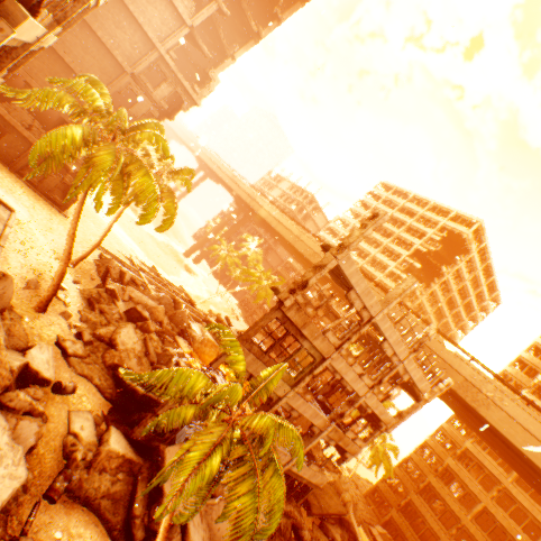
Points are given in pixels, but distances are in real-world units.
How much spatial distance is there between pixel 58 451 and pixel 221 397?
343 inches

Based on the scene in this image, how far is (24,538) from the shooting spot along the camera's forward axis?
1064 centimetres

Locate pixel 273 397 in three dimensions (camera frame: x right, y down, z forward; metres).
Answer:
(0.15, 6.36, 18.56)

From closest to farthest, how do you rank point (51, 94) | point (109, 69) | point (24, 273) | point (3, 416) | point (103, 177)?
1. point (3, 416)
2. point (103, 177)
3. point (51, 94)
4. point (24, 273)
5. point (109, 69)

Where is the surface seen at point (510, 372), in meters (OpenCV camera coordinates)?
(33.39, 13.96, 51.21)

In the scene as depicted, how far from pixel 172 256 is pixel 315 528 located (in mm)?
56775

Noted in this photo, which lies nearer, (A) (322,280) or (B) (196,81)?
(B) (196,81)

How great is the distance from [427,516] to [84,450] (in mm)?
43178

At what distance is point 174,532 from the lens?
14403mm

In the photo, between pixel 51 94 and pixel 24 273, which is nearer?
pixel 51 94

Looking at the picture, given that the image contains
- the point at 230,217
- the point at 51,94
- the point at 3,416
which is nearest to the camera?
the point at 3,416

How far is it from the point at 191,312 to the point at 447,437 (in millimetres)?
42570

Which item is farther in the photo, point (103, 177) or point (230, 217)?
point (230, 217)

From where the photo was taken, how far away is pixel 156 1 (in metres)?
26.6

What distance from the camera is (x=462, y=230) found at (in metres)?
59.7

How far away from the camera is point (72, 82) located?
15127 millimetres

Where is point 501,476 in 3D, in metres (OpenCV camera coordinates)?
(25.45, 22.54, 41.29)

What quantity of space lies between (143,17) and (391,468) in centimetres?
5142

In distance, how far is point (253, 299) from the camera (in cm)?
7659

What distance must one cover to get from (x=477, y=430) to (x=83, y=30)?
5102 centimetres

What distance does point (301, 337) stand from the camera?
56.8 feet

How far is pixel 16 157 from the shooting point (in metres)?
27.9

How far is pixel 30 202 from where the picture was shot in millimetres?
27313
